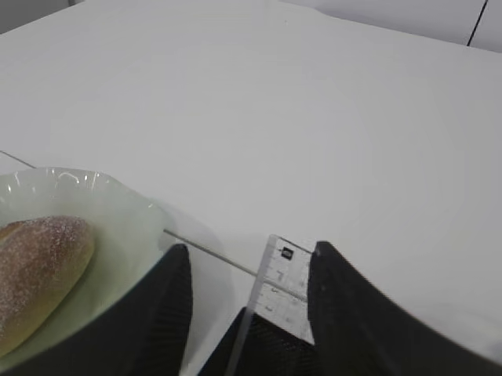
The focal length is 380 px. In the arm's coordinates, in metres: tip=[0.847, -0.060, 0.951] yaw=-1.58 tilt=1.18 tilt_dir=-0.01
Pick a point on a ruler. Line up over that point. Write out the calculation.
Ruler: pixel (282, 285)
Spot straight below the gripper: (244, 368)
Error right in the picture ≈ 0.016 m
Error up in the picture ≈ 0.016 m
Picture right, in the arm's axes = (cos(yaw), sin(yaw)) = (cos(-1.58), sin(-1.58)) = (-0.009, -1.000)
Picture up, in the arm's axes = (-sin(yaw), cos(yaw)) = (1.000, -0.009)
Move = error right × picture right + error up × picture up = 0.016 × (-0.009, -1.000) + 0.016 × (1.000, -0.009) = (0.016, -0.016) m
Target = tip + move = (0.847, -0.060) + (0.016, -0.016) = (0.863, -0.076) m
Distance to move = √(0.016² + (-0.016)²) = 0.023 m
Lined up before moving (within 0.02 m)? 0.023 ≥ 0.02, so no
